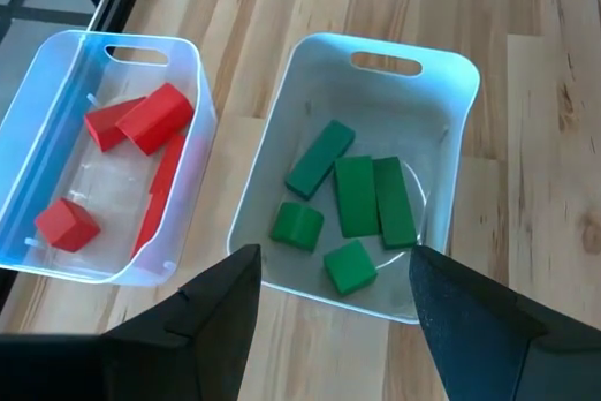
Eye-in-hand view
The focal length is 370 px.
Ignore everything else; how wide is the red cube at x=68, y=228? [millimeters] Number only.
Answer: 37
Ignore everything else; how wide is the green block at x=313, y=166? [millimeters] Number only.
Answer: 26
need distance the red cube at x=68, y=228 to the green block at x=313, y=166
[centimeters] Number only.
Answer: 20.5
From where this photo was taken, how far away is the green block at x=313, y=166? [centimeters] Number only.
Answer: 32.0
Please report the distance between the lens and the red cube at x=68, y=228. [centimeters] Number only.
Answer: 29.6
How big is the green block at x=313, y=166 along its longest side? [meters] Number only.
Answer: 0.074
